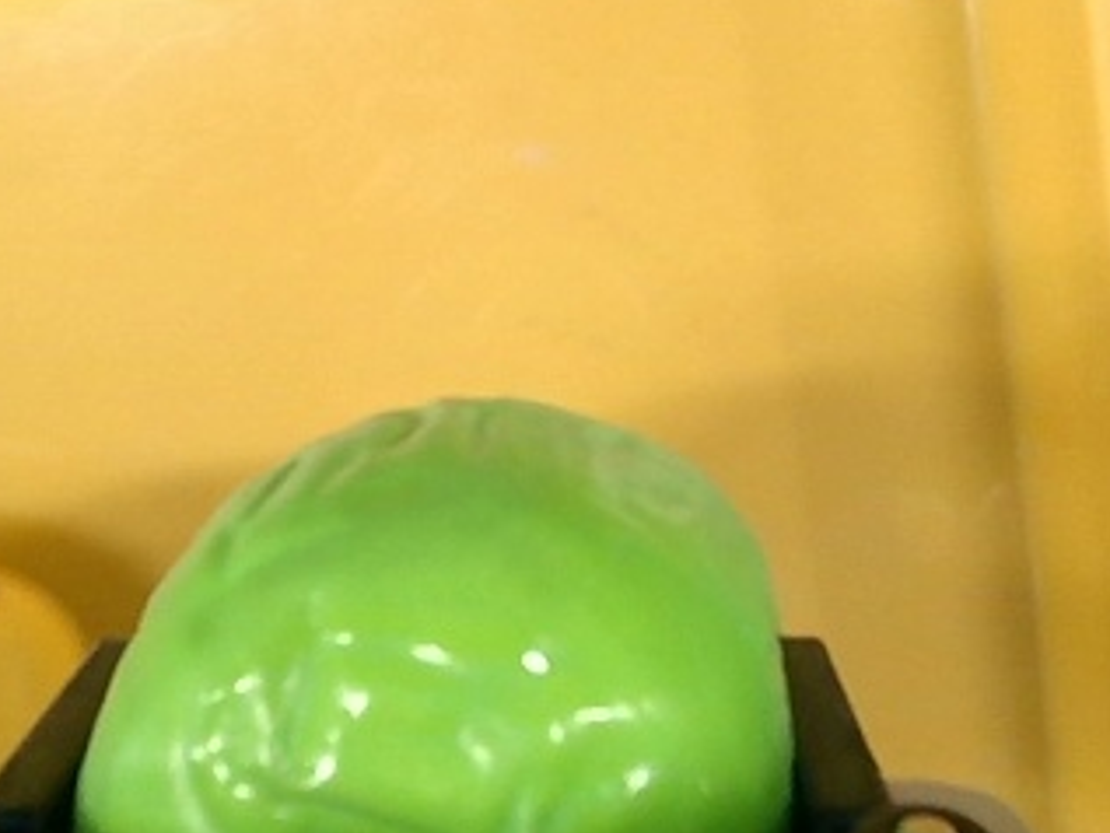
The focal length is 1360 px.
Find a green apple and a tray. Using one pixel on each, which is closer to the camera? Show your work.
Green apple: at (428, 743), depth ≈ 11.6 cm
Tray: at (442, 92), depth ≈ 22.9 cm
Compare the depths: 11.6 < 22.9
Closer: green apple
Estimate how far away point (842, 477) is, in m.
0.23
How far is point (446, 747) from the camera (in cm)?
11.6
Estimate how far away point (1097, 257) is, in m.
0.21
